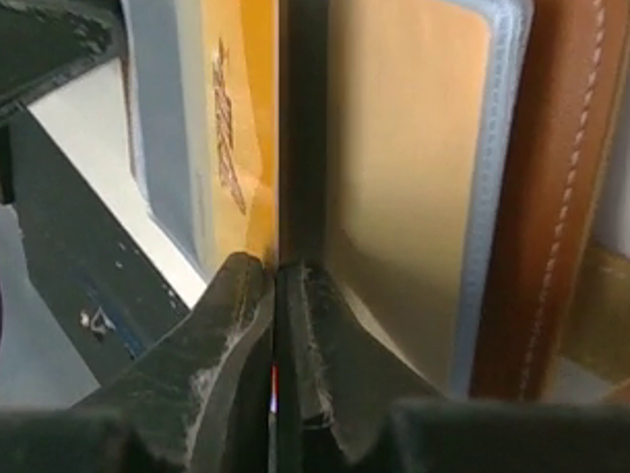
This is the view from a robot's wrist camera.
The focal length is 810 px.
Q1. From where the camera stands, is the spot at pixel x=275, y=300 or the spot at pixel x=42, y=395 closer?
A1. spot at pixel x=275, y=300

Q2. The spot at pixel x=191, y=34 and the spot at pixel x=275, y=300: distance in cm? Just the number.
A2. 7

Q3. Is the spot at pixel x=191, y=34 more than 7 cm from where the picture was taken? Yes or no?
A3. Yes

Q4. Compare the depth of the spot at pixel x=158, y=131 and the spot at pixel x=620, y=308. Which is farther?
A4. spot at pixel x=158, y=131

